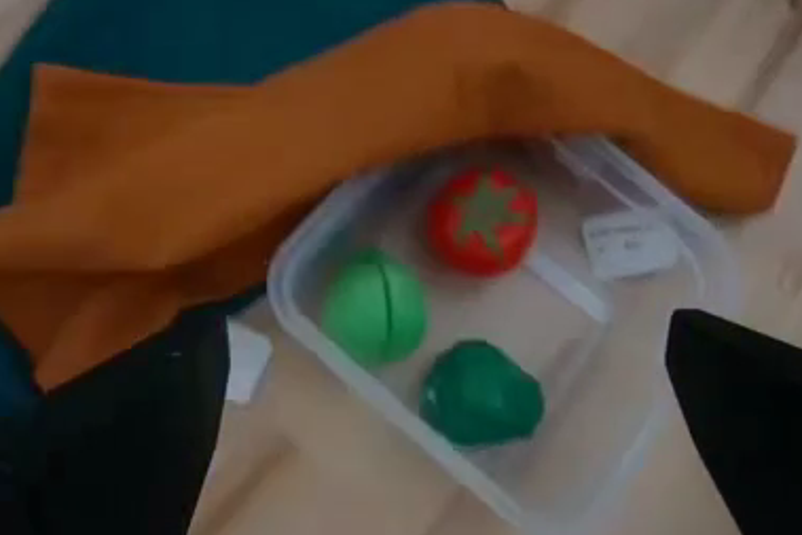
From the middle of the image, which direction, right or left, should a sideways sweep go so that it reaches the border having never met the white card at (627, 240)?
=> left
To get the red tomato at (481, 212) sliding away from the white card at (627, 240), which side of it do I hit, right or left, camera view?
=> right
